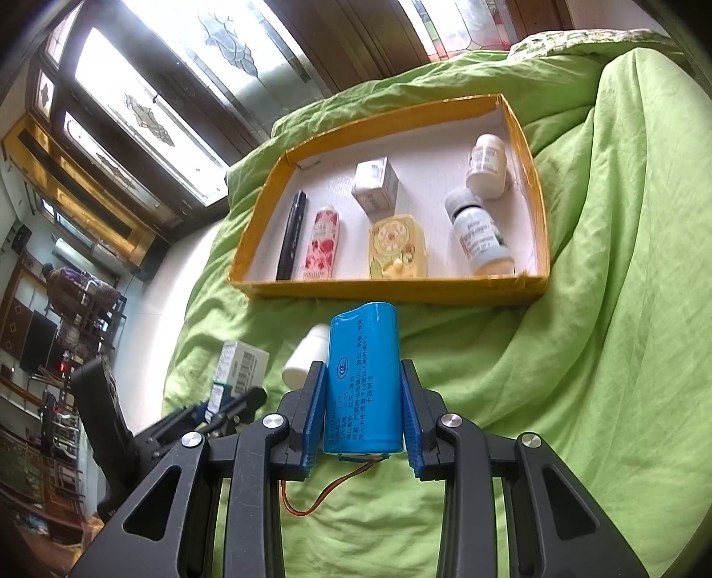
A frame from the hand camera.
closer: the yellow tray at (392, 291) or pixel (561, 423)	pixel (561, 423)
